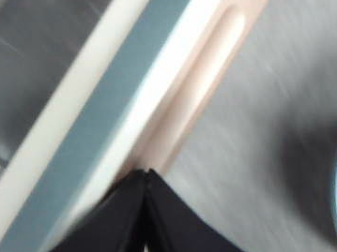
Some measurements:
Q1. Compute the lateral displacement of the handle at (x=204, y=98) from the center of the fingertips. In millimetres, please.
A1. Right: 19 millimetres.

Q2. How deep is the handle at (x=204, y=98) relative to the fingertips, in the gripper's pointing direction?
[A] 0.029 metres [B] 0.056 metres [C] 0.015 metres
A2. [A]

